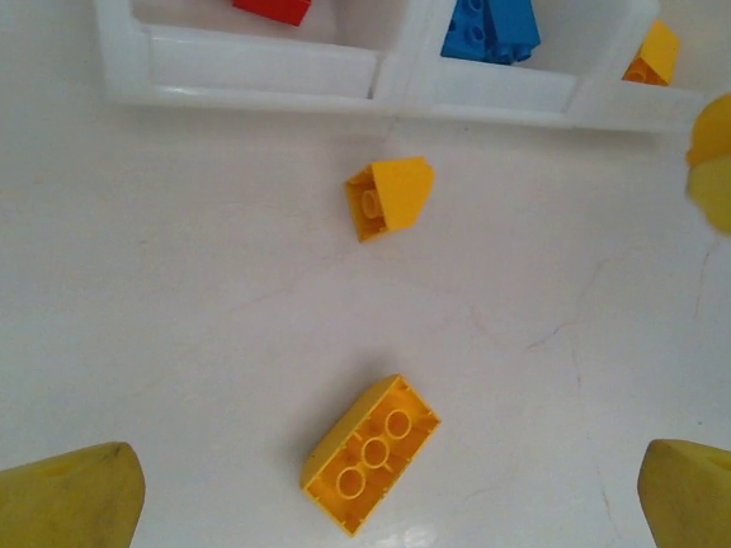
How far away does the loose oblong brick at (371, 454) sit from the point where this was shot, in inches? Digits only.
8.5
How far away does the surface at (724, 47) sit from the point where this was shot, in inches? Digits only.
12.2
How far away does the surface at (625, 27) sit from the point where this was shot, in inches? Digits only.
9.5
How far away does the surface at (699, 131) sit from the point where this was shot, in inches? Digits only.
8.5
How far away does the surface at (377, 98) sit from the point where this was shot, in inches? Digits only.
8.6
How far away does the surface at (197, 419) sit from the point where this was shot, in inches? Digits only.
8.1
